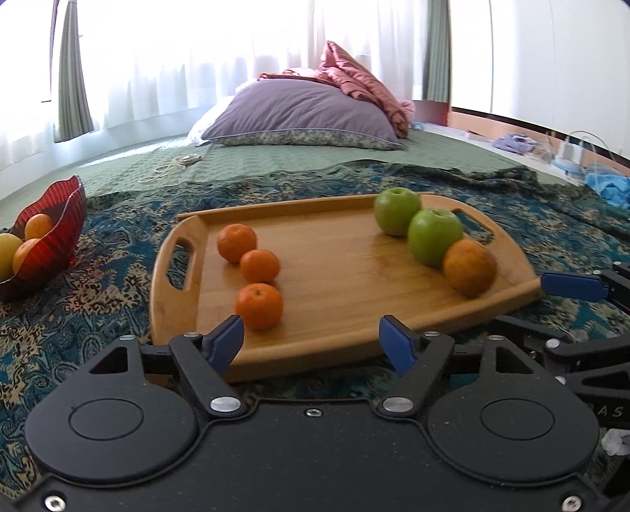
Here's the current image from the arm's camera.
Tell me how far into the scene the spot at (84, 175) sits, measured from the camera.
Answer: I'd say 83.6 centimeters.
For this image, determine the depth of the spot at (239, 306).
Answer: The spot at (239, 306) sits about 20.2 centimeters away.
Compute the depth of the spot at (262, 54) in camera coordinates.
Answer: I'd say 132.3 centimeters.
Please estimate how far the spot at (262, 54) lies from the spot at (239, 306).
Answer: Looks like 157.7 centimeters.
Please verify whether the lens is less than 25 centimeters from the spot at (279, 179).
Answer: No.
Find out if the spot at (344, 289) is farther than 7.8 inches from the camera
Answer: Yes.
